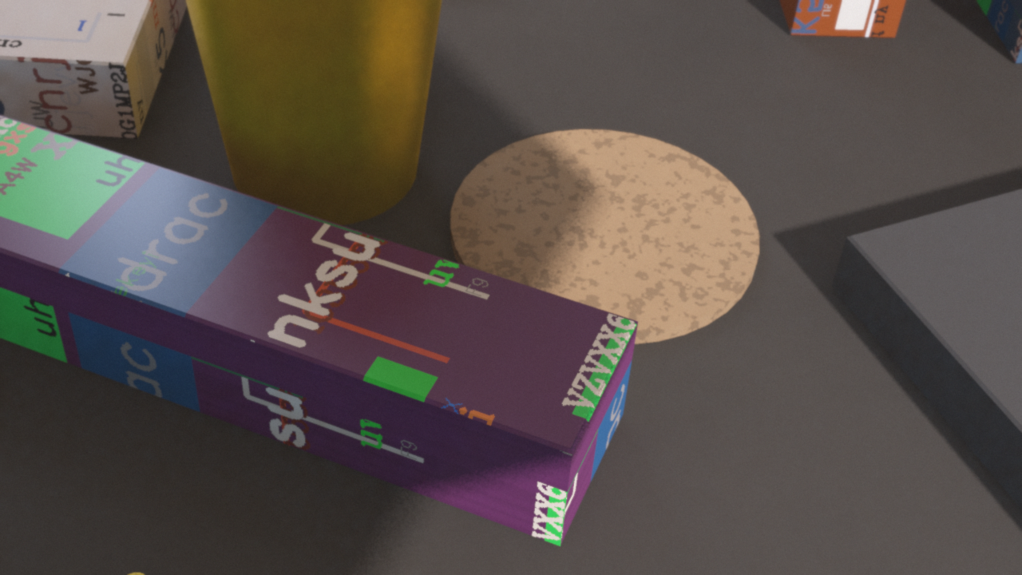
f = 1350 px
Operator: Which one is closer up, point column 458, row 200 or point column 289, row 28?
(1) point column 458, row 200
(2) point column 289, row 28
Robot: 2
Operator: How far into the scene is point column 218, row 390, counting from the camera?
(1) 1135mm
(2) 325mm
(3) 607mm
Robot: 2
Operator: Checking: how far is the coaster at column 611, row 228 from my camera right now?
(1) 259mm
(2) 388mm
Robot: 2
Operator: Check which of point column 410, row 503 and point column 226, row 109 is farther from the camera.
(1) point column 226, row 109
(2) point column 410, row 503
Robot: 1
